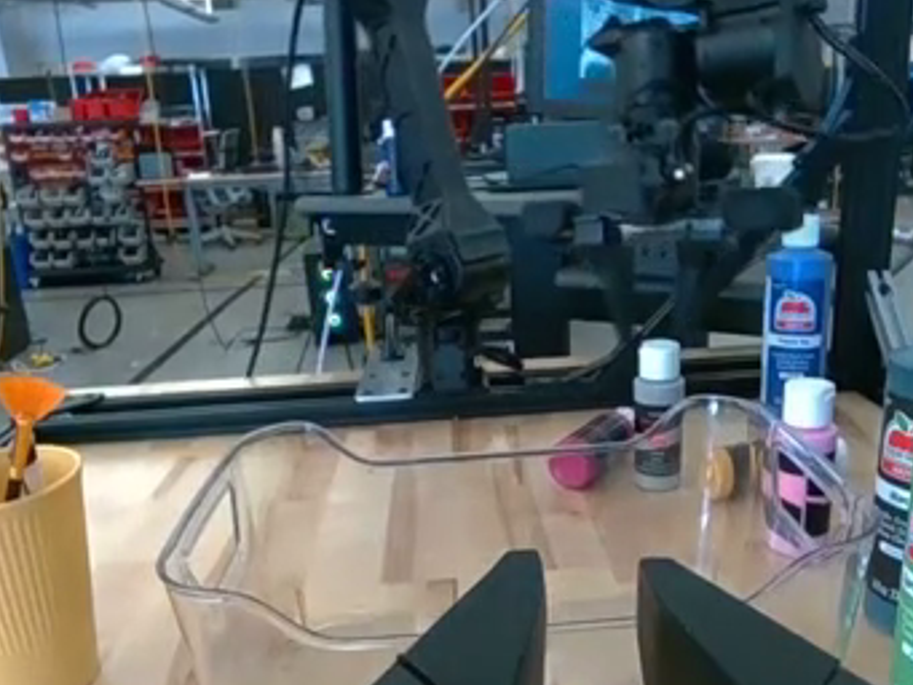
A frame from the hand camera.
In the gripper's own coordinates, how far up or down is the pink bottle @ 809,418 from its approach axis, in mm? You'd move 102 mm down.
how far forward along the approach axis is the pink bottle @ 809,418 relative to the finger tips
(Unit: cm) 37 cm.
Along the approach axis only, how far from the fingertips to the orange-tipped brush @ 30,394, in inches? I'd say 10 in.
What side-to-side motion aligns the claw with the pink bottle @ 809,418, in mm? Around 158 mm right.
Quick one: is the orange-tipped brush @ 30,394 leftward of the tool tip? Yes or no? Yes.
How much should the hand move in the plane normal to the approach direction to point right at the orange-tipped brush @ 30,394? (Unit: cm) Shift 22 cm left and 6 cm down.
